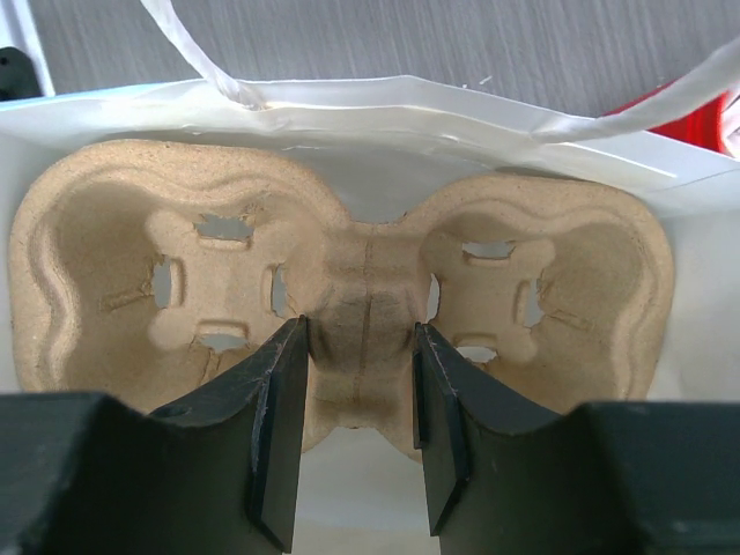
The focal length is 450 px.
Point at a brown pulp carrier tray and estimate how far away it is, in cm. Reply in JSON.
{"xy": [162, 266], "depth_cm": 17.4}
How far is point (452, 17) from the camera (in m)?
0.358
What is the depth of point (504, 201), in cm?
13.9
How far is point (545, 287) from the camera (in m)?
0.186
